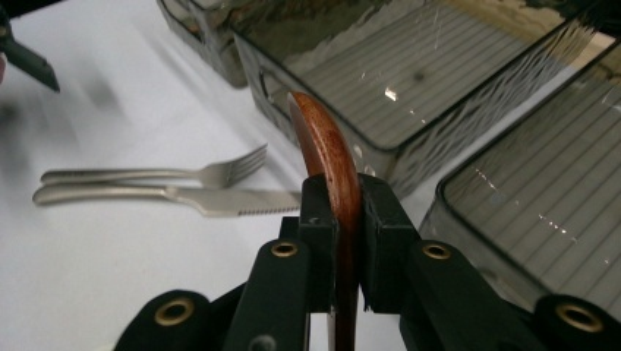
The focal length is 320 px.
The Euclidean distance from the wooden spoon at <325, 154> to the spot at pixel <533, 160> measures 20.6 cm.
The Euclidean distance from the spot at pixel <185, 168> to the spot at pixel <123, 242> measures 6.7 cm.
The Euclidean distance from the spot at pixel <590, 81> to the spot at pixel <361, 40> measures 19.7 cm.
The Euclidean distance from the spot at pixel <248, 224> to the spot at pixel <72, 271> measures 12.1 cm.
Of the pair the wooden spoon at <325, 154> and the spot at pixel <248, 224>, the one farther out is the spot at pixel <248, 224>.
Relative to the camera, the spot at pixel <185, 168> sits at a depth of 24.9 cm.
